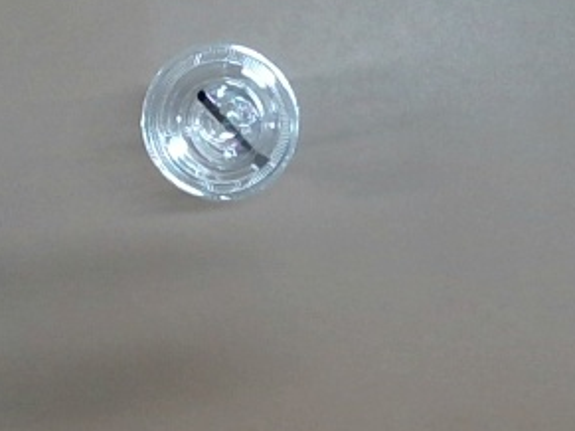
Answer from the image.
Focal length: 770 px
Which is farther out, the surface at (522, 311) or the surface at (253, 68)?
The surface at (522, 311).

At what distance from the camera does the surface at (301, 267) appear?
635 mm.

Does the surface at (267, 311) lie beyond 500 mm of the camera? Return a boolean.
True

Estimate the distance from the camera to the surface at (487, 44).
619 mm.

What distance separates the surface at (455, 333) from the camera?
645 mm.

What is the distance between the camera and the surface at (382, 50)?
618 mm.

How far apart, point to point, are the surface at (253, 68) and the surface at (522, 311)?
324 mm.

